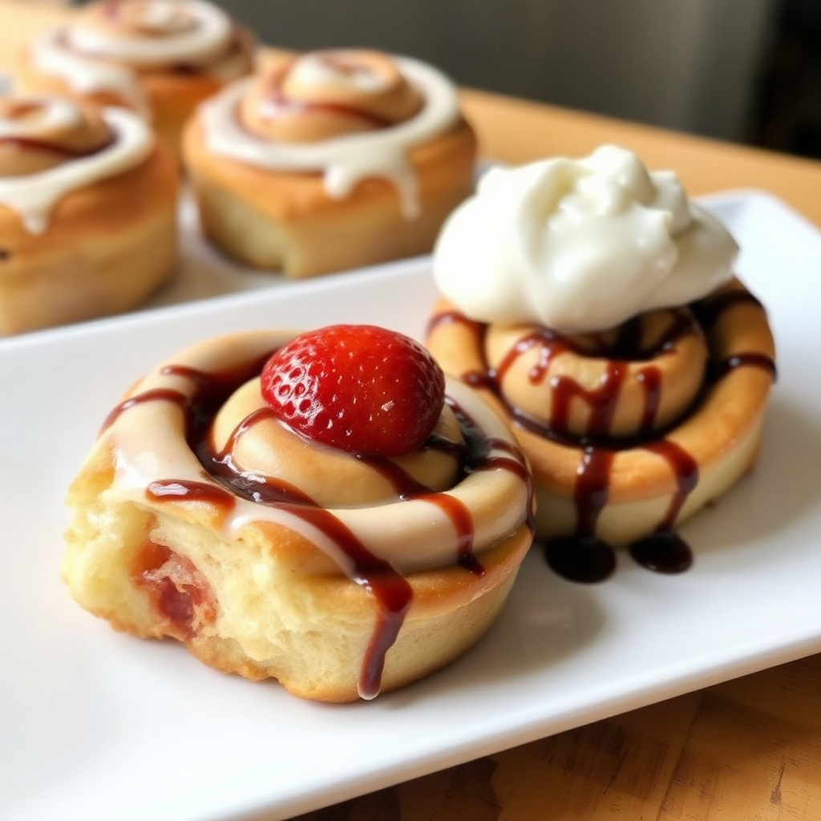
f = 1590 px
Q1. what length is the glazed pastry swirl at <316, 483>
(in inches)
A1. 2.9 inches

Q2. Actual length of the whipped cream dollop, please. (in inches)
A2. 2.4 inches

Q3. Determine the physical width of the drizzled cinnamon roll at <297, 523>. (in inches)
A3. 3.1 inches

Q4. Depth-wise, the drizzled cinnamon roll at <297, 523> or the whipped cream dollop: which comes first?
A4. the drizzled cinnamon roll

Q5. How much does the strawberry measure along its longest side? (in inches)
A5. 1.3 inches

Q6. Distance between the glazed pastry swirl at <316, 483> and the strawberry at <355, 389> please
(in inches)
A6. 0.7 inches

